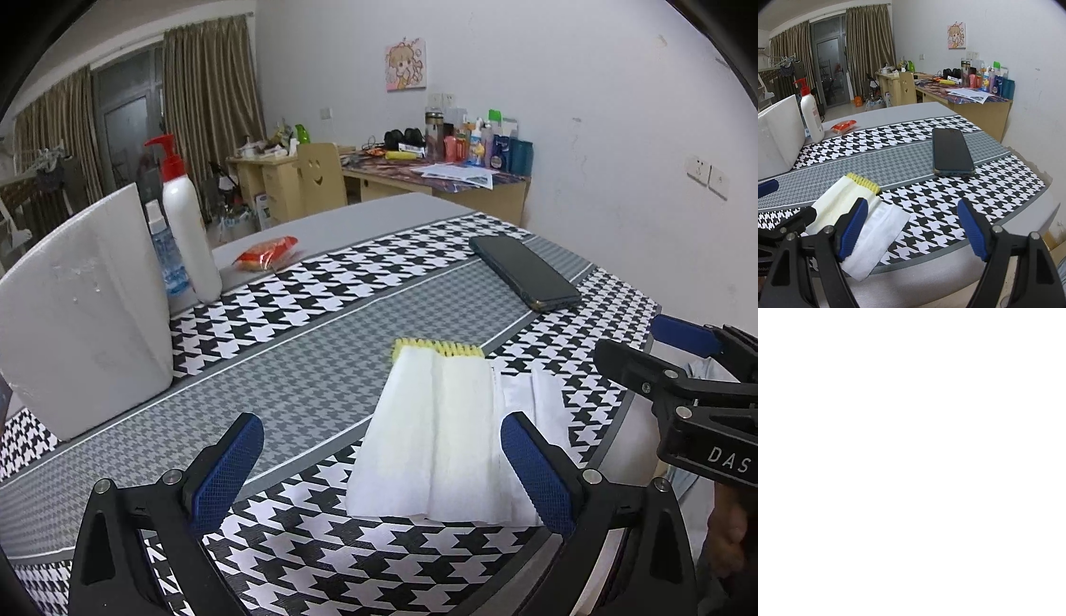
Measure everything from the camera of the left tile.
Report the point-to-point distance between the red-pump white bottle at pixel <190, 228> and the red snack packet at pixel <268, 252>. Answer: 0.110 meters.
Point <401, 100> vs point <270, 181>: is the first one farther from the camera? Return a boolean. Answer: False
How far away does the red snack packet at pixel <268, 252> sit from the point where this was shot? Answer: 0.332 meters.
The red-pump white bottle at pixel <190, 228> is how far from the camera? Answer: 0.238 meters.
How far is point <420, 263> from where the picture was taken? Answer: 0.340 meters.
